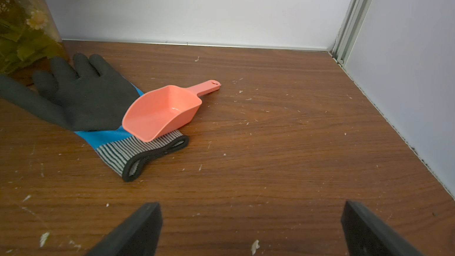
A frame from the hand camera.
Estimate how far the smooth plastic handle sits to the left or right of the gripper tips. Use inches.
left by 2.5
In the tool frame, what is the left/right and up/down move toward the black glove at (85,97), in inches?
left by 8.4, down by 1.0
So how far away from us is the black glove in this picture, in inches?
10.5
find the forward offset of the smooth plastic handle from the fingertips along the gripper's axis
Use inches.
8.8
